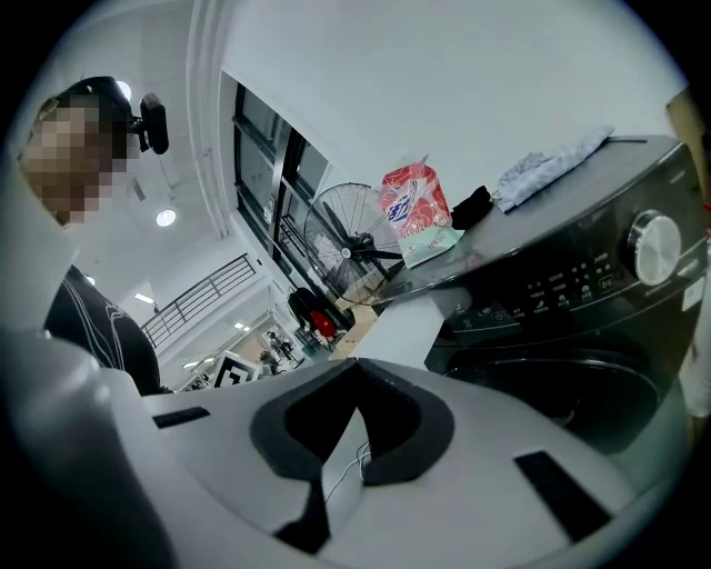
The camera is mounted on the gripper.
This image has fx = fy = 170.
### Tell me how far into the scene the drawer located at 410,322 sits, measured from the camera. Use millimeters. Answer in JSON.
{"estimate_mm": 308}

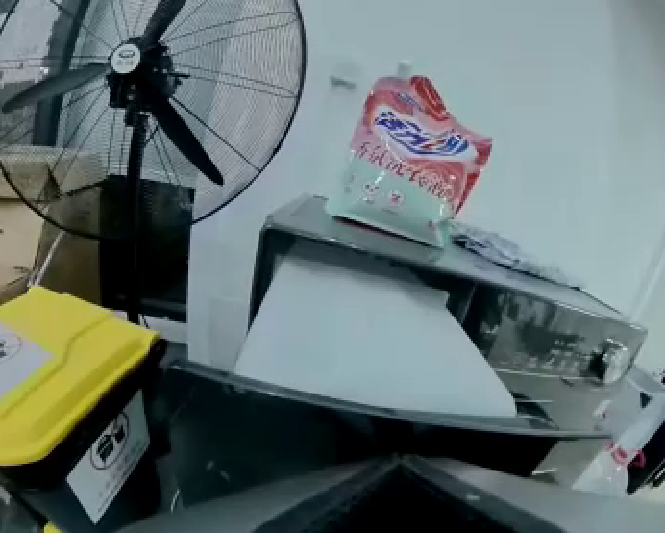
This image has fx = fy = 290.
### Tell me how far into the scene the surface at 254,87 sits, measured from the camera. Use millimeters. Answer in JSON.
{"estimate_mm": 700}

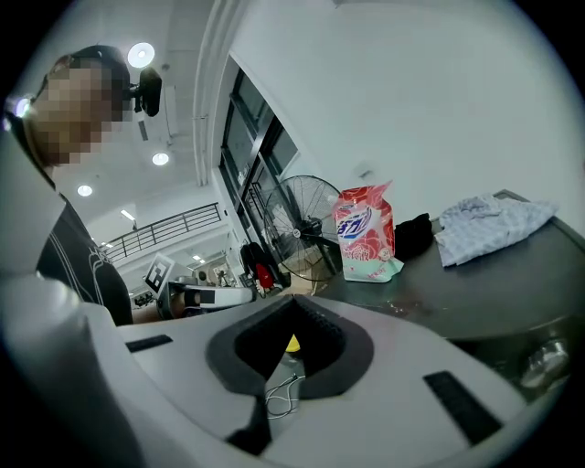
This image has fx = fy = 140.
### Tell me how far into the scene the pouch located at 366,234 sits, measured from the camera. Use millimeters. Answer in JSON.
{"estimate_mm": 303}

